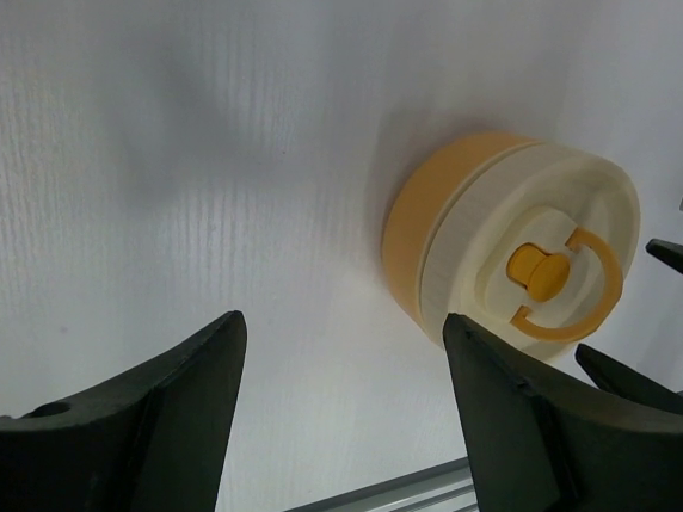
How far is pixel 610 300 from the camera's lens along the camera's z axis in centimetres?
22.3

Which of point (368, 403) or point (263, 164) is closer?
point (263, 164)

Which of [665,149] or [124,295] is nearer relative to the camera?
[124,295]

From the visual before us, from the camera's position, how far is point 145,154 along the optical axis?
18.1cm

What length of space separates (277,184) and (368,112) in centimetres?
5.3

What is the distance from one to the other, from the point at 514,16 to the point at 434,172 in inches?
3.43

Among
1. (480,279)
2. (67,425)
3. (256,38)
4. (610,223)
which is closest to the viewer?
(67,425)

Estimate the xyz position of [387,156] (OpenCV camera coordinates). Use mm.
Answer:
(22, -48, 227)

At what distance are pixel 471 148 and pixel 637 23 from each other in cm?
14.2

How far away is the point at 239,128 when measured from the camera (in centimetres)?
19.2

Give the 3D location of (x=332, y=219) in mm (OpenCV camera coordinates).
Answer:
(-4, -18, 228)

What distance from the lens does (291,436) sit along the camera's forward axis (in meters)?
0.28

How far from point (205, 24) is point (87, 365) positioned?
0.15 m

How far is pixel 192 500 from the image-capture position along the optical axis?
0.10 metres

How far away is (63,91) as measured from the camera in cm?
16.2

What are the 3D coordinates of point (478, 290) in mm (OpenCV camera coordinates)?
(60, 15, 204)

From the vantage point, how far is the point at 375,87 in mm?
210

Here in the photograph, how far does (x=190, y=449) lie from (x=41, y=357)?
0.14m

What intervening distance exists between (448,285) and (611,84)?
0.590 feet

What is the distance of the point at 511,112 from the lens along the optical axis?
24.9cm

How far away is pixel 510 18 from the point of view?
22.5cm

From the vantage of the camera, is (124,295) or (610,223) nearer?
(124,295)

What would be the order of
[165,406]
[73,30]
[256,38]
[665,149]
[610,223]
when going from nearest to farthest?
[165,406] < [73,30] < [256,38] < [610,223] < [665,149]
